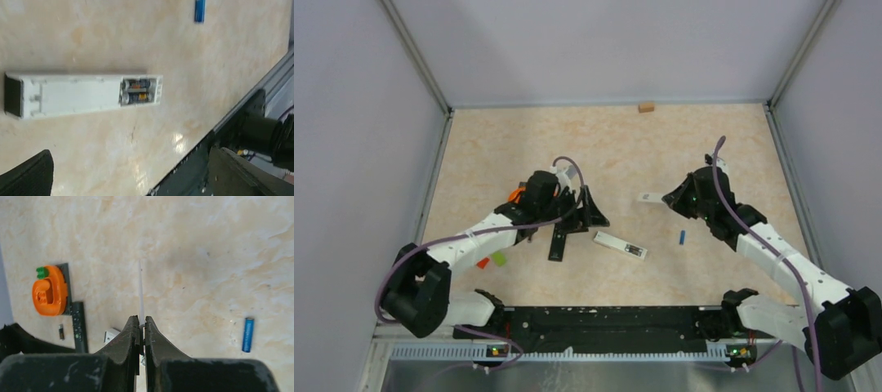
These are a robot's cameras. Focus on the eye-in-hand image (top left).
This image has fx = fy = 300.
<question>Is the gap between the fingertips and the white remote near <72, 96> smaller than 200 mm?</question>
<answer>Yes</answer>
